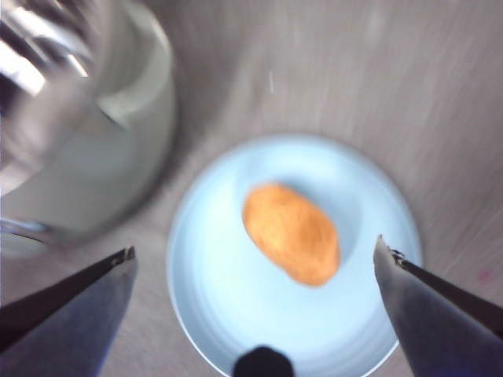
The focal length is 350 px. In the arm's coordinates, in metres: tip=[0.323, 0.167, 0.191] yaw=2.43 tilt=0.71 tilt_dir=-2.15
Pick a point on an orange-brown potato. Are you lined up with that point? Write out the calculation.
Orange-brown potato: pixel (288, 228)
Going straight down, the gripper lands at: (279, 285)
Gap right in the picture ≈ 0.010 m
Gap up in the picture ≈ 0.036 m
Picture right, in the arm's axes = (cos(yaw), sin(yaw)) = (cos(2.43), sin(2.43)) = (-0.757, 0.653)
Picture up, in the arm's axes = (-sin(yaw), cos(yaw)) = (-0.653, -0.757)
Move = gap right × picture right + gap up × picture up = 0.010 × (-0.757, 0.653) + 0.036 × (-0.653, -0.757) = (-0.031, -0.021) m
New position = tip + move = (0.323, 0.167) + (-0.031, -0.021) = (0.292, 0.146) m
Length of the move = √((-0.031)² + (-0.021)²) = 0.037 m
Lined up (within 0.02 m)? 0.037 ≥ 0.02, so no
